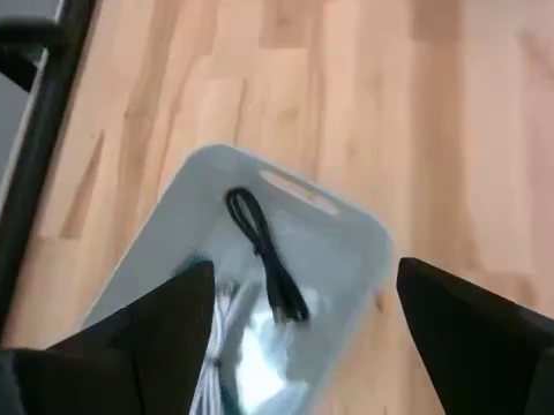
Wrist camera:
- the surface at 329,57 z-depth (inches): 12.8
- the bin at pixel 367,259 z distance from camera (inches): 10.8
- the surface at 144,29 camera distance (inches): 14.3
